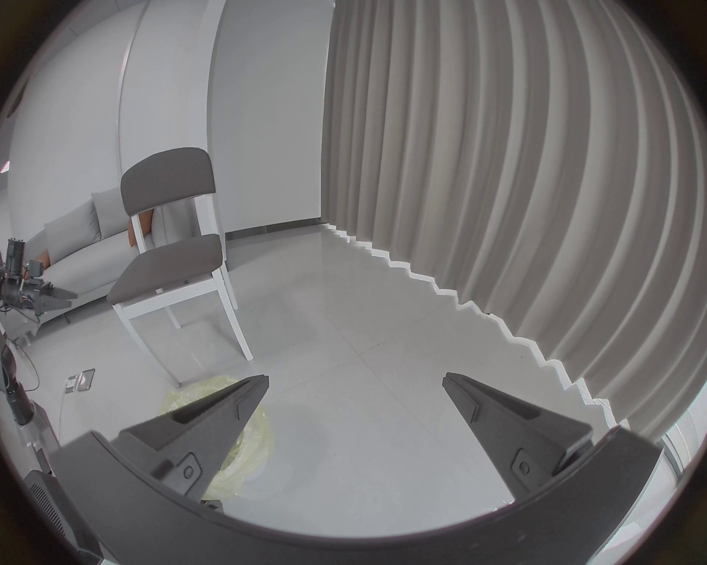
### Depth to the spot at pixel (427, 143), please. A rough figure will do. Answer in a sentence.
In camera coordinates, the spot at pixel (427, 143) has a depth of 97 centimeters.

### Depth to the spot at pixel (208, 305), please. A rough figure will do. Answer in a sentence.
In camera coordinates, the spot at pixel (208, 305) has a depth of 95 centimeters.

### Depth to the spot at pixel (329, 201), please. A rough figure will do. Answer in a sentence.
In camera coordinates, the spot at pixel (329, 201) has a depth of 208 centimeters.

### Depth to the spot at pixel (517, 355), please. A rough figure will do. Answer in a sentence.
In camera coordinates, the spot at pixel (517, 355) has a depth of 73 centimeters.

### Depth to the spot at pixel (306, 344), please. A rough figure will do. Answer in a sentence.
In camera coordinates, the spot at pixel (306, 344) has a depth of 79 centimeters.

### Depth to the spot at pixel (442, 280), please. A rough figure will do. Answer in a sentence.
In camera coordinates, the spot at pixel (442, 280) has a depth of 113 centimeters.

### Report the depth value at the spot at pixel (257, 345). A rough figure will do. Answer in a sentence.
From the viewpoint of this photo, the spot at pixel (257, 345) is 76 centimeters away.

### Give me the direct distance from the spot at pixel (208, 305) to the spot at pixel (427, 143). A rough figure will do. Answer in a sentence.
The straight-line distance between the spot at pixel (208, 305) and the spot at pixel (427, 143) is 164 centimeters.

